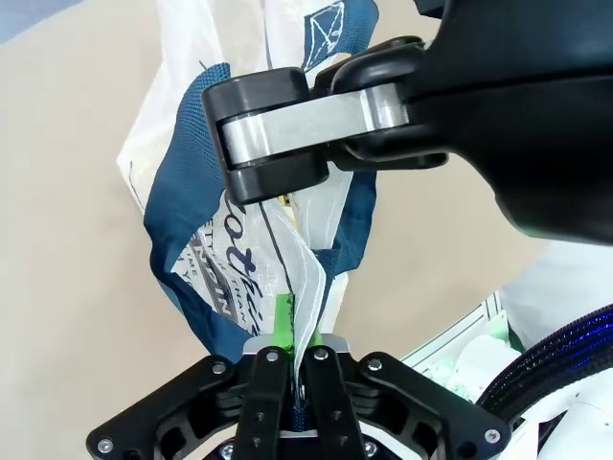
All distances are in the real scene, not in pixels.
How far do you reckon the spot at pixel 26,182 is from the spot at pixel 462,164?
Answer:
56.7cm
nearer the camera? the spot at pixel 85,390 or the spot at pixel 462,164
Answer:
the spot at pixel 85,390
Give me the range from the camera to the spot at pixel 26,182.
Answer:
29.4cm
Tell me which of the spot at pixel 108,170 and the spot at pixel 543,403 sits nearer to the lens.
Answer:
the spot at pixel 108,170
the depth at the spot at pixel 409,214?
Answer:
43.9cm
